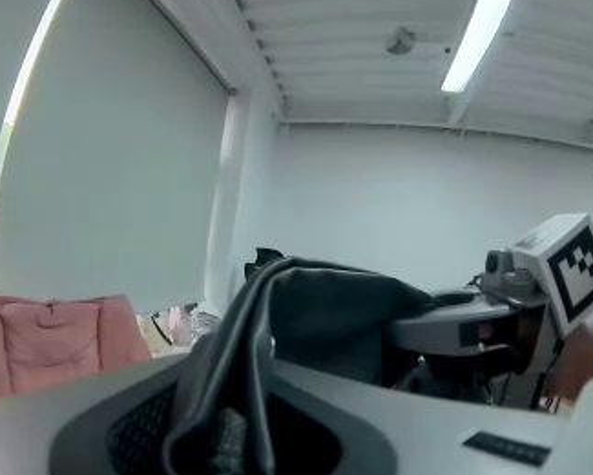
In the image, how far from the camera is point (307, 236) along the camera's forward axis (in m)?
3.10

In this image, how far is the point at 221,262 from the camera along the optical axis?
2.26 metres

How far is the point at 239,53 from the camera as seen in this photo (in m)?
1.93

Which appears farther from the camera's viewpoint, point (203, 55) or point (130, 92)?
point (203, 55)

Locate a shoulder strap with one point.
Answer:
(232, 377)

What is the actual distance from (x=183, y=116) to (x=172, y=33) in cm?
57.3

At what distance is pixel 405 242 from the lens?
302.0cm

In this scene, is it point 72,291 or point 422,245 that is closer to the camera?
point 72,291

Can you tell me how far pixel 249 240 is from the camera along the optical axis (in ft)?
8.73

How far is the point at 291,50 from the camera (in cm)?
218.8

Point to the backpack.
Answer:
[354, 315]

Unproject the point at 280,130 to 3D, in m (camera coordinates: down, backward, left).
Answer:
(-1.297, -3.247, 0.159)

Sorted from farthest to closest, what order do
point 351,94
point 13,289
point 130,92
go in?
1. point 351,94
2. point 130,92
3. point 13,289

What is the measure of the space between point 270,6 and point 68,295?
7.488ft

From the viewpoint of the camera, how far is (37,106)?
673 mm

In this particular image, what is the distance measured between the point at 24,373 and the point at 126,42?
159.9 centimetres

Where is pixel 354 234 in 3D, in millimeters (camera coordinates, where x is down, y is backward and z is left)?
(-27, -3067, -629)

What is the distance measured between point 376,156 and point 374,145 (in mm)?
135

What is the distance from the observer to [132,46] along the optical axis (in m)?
1.10
